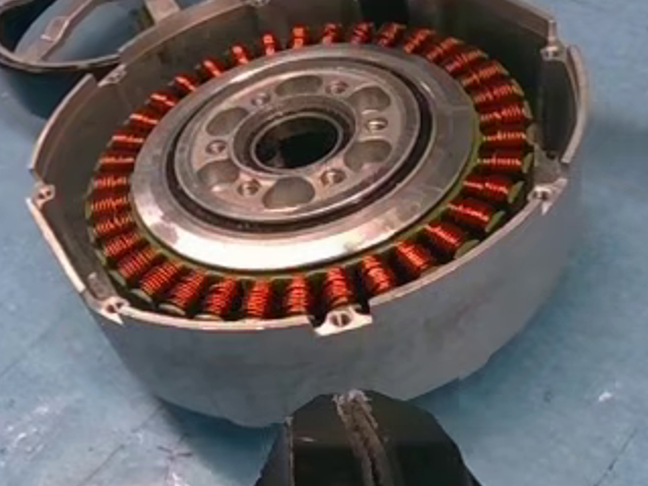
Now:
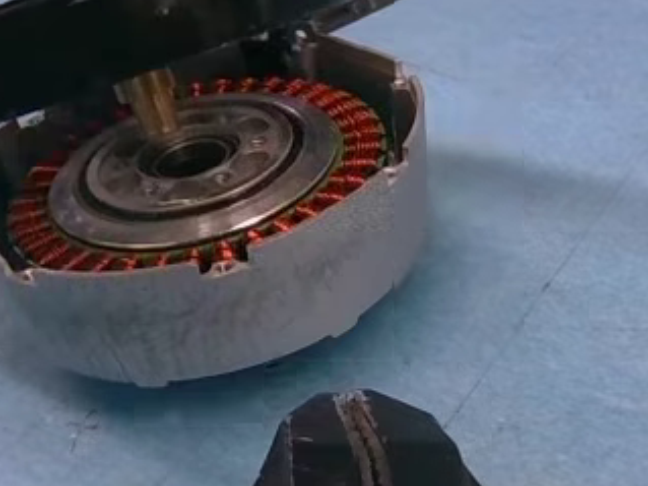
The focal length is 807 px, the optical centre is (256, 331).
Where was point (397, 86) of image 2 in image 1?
[549, 54]
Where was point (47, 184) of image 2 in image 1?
[130, 161]
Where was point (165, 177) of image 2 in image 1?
[266, 169]
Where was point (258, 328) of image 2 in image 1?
[381, 374]
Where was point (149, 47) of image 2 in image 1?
moved
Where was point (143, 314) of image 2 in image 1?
[248, 361]
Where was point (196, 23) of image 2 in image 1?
moved
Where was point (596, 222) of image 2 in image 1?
out of view
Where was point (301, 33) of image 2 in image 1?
out of view
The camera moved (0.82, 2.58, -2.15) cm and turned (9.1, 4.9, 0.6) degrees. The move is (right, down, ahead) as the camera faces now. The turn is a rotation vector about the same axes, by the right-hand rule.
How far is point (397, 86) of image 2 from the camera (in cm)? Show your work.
Same point in image 1: (549, 54)
Lens distortion: small
With the camera's turn undone = (549, 54) rotated by (-9.1, -4.9, -0.6) degrees = (461, 194)
Disparity in y = 194 − 86 = 108 px
Pixels from centre = 194 − 331 = -137 px
Depth = (focal length × move down − pixels from centre × move ahead) / disparity = (807 × 2.58 − (-137) × (-2.15)) / 108 = (2082.06 − 294.55) / 108 = 1787.51 / 108 = 16.6 cm
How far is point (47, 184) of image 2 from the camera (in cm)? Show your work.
Same point in image 1: (130, 161)
Lens distortion: small
With the camera's turn undone = (130, 161) rotated by (-9.1, -4.9, -0.6) degrees = (60, 292)
Disparity in y = 292 − 184 = 108 px
Pixels from centre = 292 − 331 = -39 px
Depth = (focal length × move down − pixels from centre × move ahead) / disparity = (807 × 2.58 − (-39) × (-2.15)) / 108 = (2082.06 − 83.85) / 108 = 1998.21 / 108 = 18.5 cm
